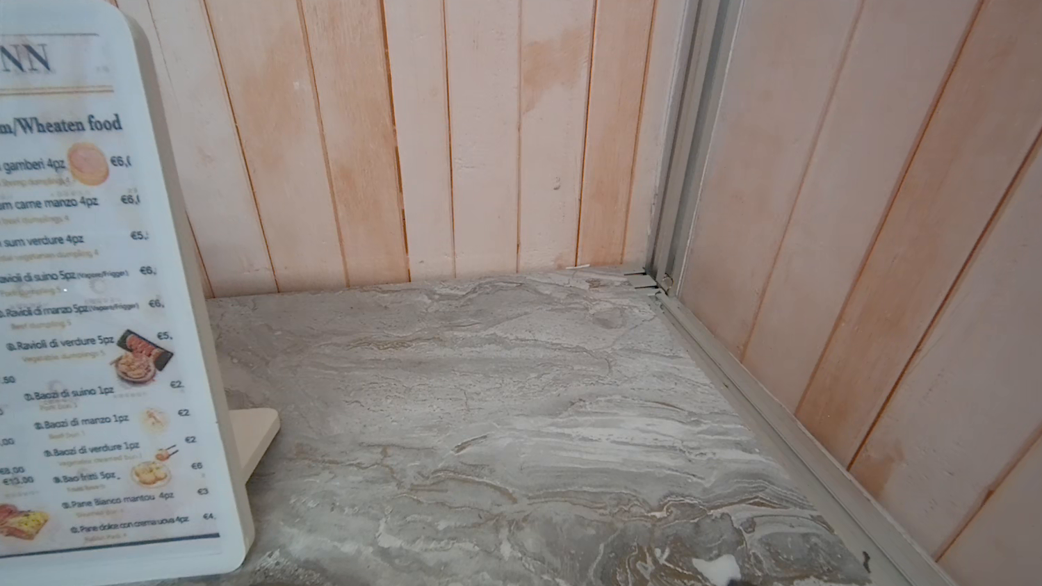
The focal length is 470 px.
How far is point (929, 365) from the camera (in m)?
0.259
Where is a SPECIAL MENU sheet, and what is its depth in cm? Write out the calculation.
Position in the image: (39, 436)
Opposite edges: (21, 35), (47, 553)
Size in pixels = sqrt((47 - 21)**2 + (553 - 35)**2) = 519 px
Physical size ~ 20.2 cm
Depth = focal length * physical size / size in pixels = 470 * 20.2 / 519 = 18.3 cm
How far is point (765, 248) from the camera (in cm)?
38.1
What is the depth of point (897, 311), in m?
0.275
